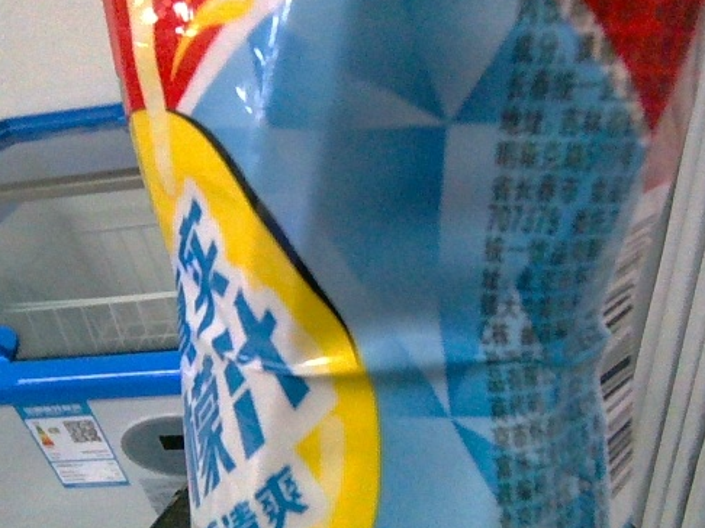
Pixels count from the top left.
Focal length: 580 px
Estimate the real-world distance between pixel (47, 515) and pixel (35, 370). Give it in millimeters. Tell me briefly.
Answer:
Measured point to point, pixel (47, 515) and pixel (35, 370) are 190 millimeters apart.
When you look at this picture and think about how far things are from the camera, which would you say is nearer, pixel (151, 386) or pixel (256, 372)? Tell me briefly.
Answer:
Depth-wise, of pixel (151, 386) and pixel (256, 372), the nearer is pixel (256, 372).
How far away does pixel (52, 406) sit from the point where this was shot (millimeters)? Tell me briefly.
Answer:
Seen from the camera, pixel (52, 406) lies at a depth of 479 millimeters.
Depth to pixel (19, 345), please. Give it in millimeters. Tell me briefly.
Answer:
The distance between the lens and pixel (19, 345) is 527 millimeters.
Which of pixel (35, 370) and pixel (235, 141) is at the greater distance from the camera? Tell me briefly.
Answer:
Of pixel (35, 370) and pixel (235, 141), the camera is farther from pixel (35, 370).
Pixel (47, 515) is how far from the camera (millimeters)? Tell me briefly.
Answer:
Looking through the camera, pixel (47, 515) is about 561 millimeters away.
how far pixel (235, 141) from pixel (19, 345)
Give it in millimeters. Tell me briefly.
Answer:
Taking depth into account, pixel (235, 141) and pixel (19, 345) are 568 millimeters apart.
